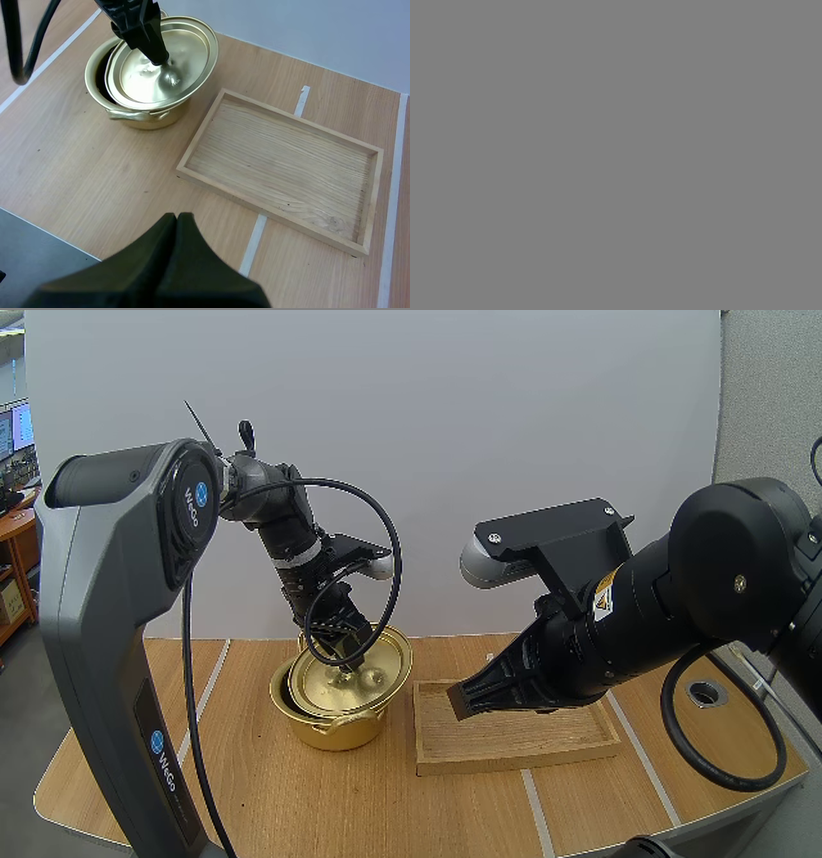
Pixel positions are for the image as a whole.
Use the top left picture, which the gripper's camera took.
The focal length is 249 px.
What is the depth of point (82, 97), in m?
0.416
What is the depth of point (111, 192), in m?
0.344
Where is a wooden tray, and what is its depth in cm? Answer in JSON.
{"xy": [282, 167], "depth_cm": 36.0}
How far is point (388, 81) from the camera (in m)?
0.432
